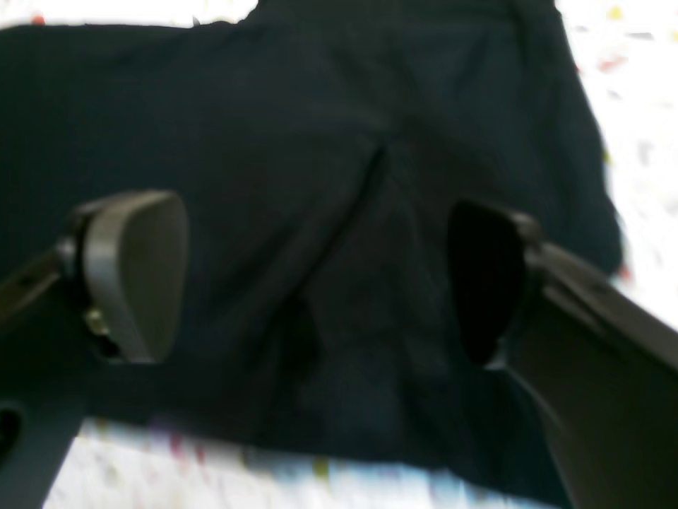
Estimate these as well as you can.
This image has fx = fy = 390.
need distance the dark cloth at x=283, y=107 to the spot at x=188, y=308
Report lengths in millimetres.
150 mm.
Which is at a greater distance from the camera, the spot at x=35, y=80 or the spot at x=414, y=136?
The spot at x=35, y=80.
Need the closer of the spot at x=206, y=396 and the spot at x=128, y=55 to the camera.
The spot at x=206, y=396.
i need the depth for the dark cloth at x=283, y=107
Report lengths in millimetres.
262 mm.
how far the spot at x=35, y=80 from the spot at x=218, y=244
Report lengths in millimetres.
234 mm.
